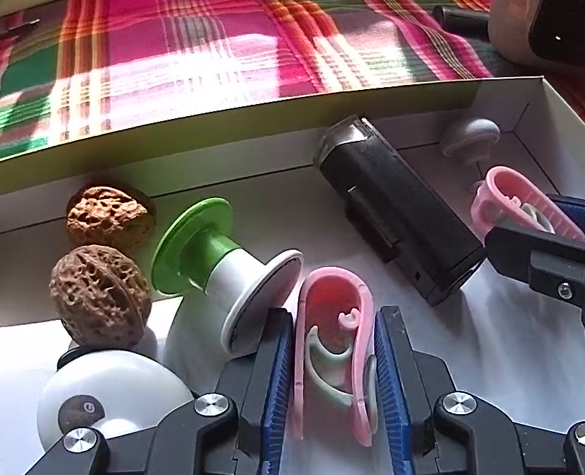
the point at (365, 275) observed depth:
145mm
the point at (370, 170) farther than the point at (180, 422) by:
59mm
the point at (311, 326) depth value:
123mm
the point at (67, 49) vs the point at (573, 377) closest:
The point at (573, 377)
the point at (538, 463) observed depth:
63mm
